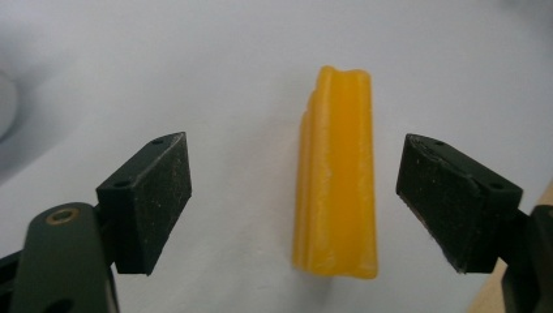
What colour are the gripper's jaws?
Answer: Black
From where this photo was taken, how far away is point (313, 222)?
Answer: 5.4 inches
Distance of the ridged yellow-orange plastic block near (338, 176) from the lens?
Answer: 5.6 inches
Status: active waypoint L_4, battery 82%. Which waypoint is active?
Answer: The active waypoint is L_4.
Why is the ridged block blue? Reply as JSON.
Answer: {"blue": false, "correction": "the ridged block is yellow-orange"}
What distance is point (187, 222) from the camera at?
Answer: 7.4 inches
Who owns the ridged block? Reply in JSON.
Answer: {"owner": null, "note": "can't tell from the photo"}
